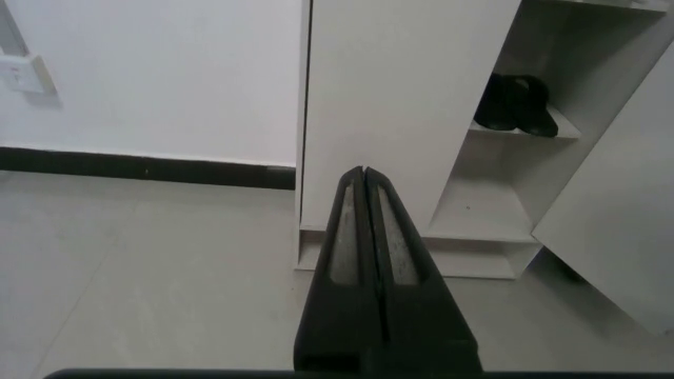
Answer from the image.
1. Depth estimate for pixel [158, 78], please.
Depth: 69.8 centimeters.
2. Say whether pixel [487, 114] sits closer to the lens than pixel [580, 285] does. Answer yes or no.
Yes.
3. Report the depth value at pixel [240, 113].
Looks like 75.0 centimeters.
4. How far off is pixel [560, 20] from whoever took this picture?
Approximately 64.5 centimeters.
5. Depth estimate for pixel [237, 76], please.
It's 69.8 centimeters away.
